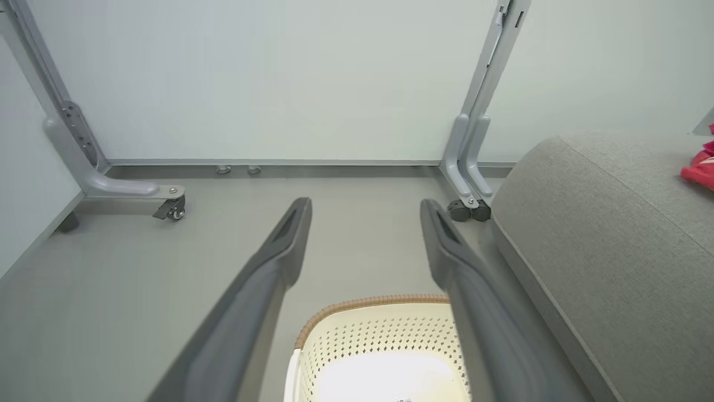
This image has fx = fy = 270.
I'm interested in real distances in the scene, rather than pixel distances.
From the point at (70, 319) to the point at (550, 146) it is 37 inches.
The point at (70, 319) sits 18 inches from the camera.
Compared with the point at (550, 146), the point at (583, 119) is farther from the lens by 13 inches.
Comparing the point at (640, 119) and the point at (505, 245), the smaller distance from the camera belongs to the point at (505, 245).
The point at (631, 335) lies at roughly 13 inches from the camera.
The camera is separated from the point at (520, 253) by 21 inches.
